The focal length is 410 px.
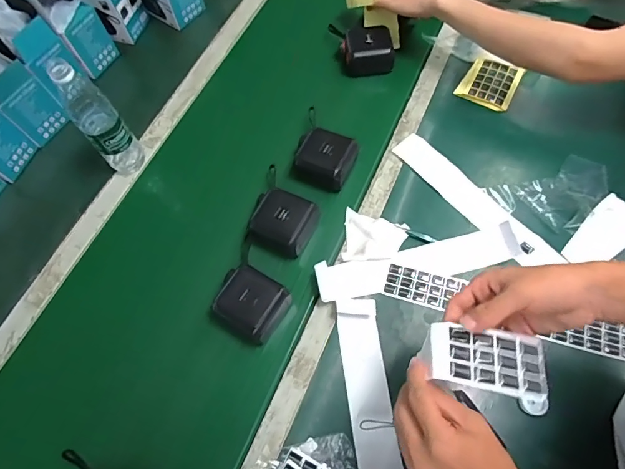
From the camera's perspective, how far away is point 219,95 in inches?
33.33

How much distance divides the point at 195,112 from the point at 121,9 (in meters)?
0.247

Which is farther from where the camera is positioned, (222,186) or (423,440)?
(222,186)

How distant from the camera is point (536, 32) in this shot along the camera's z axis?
0.635 metres

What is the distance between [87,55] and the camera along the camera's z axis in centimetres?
80.7

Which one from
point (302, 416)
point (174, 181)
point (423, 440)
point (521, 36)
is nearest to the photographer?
point (423, 440)

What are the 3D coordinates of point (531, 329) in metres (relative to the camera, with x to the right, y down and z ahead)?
(0.216, 0.094, 0.400)

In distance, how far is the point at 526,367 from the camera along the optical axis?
0.377 m

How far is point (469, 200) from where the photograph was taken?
67.9 centimetres

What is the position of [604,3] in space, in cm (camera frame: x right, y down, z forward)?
(61.3, -48.5, 85.3)

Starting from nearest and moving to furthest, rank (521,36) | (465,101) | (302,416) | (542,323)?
1. (542,323)
2. (302,416)
3. (521,36)
4. (465,101)

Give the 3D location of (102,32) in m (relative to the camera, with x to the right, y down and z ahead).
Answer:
(-0.420, -0.405, 0.815)

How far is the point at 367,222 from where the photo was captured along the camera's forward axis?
2.187 ft

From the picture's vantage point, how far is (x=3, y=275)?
68.5 centimetres

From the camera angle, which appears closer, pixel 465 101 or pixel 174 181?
pixel 465 101

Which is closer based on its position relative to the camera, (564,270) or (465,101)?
(564,270)

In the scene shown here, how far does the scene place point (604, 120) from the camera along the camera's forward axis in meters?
0.731

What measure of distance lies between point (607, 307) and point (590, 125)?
51.8cm

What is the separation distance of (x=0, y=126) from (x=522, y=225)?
88.8cm

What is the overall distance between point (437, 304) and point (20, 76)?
78.4cm

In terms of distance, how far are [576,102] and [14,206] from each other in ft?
3.422

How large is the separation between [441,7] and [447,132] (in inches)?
8.35

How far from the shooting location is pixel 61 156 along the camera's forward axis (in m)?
0.777
